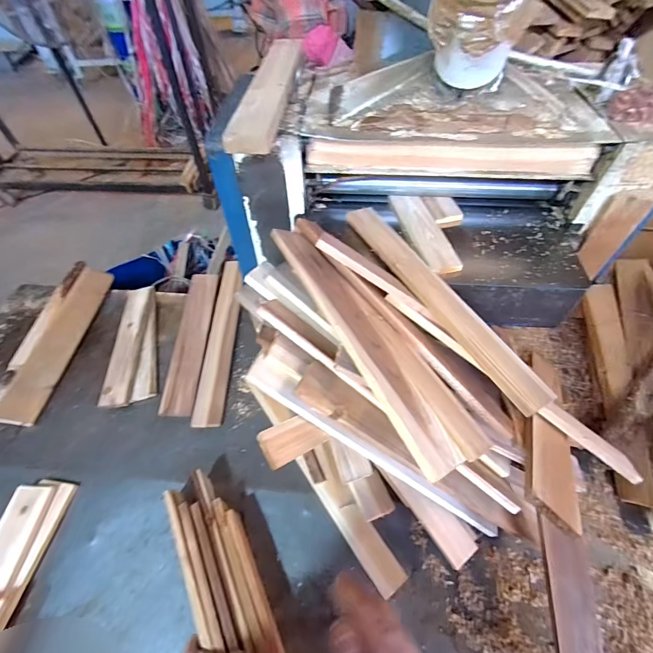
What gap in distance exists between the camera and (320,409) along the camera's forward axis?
0.48 m

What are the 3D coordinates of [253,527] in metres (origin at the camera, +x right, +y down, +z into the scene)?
(-0.135, 0.372, 0.642)

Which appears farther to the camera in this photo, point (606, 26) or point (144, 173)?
point (144, 173)

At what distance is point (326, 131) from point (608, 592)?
90.9cm

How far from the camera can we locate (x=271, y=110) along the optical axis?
1.978ft

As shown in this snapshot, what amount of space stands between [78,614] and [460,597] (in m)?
0.63

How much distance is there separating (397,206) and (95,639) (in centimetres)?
96.0

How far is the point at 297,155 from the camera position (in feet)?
2.10

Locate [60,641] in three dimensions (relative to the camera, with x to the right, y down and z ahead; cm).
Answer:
(-42.0, 49.8, 54.9)

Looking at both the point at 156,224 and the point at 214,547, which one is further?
the point at 156,224

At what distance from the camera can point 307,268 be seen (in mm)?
557

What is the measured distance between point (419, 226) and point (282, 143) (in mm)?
310

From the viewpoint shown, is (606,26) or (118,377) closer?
(118,377)

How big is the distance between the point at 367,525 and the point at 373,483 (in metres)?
0.07

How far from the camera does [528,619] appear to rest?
557 millimetres

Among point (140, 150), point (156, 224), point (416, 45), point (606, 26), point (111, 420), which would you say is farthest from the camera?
point (140, 150)

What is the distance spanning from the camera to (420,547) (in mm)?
613

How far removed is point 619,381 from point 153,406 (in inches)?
39.33

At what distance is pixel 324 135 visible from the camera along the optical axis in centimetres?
61.6

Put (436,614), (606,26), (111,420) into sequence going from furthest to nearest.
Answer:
(606,26) → (111,420) → (436,614)

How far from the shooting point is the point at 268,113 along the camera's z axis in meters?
0.60

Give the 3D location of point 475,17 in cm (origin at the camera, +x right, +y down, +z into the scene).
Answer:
(18.7, -38.8, 43.5)

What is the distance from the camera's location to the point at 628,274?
2.750 ft
